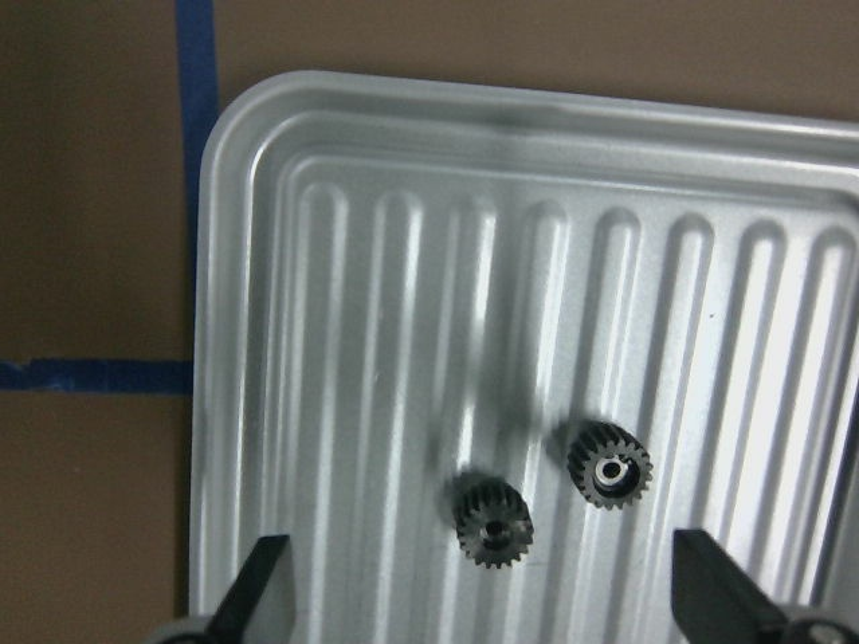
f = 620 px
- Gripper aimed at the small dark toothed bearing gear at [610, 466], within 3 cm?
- No
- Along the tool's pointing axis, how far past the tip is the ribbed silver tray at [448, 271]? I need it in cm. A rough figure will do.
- Roughly 2 cm
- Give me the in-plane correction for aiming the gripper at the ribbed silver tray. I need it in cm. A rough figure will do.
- Left by 1 cm / up by 7 cm
